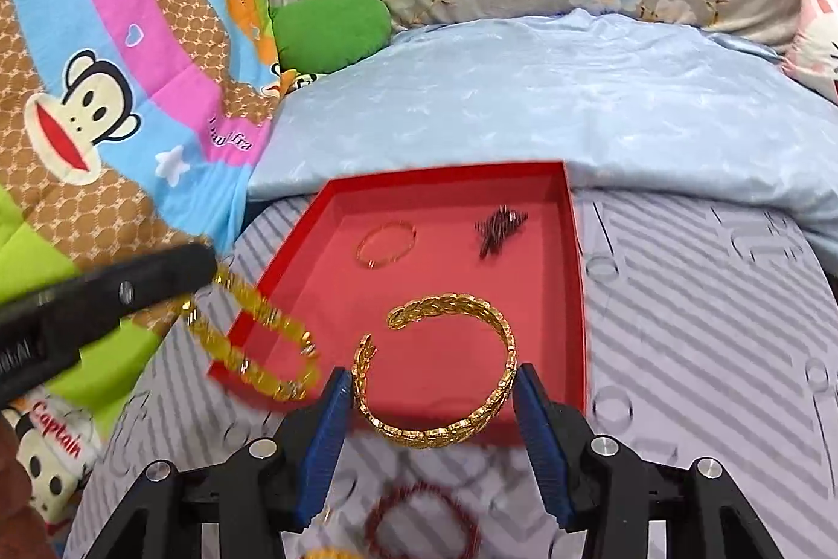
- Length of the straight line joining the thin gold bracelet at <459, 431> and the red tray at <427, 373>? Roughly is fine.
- About 127 millimeters.
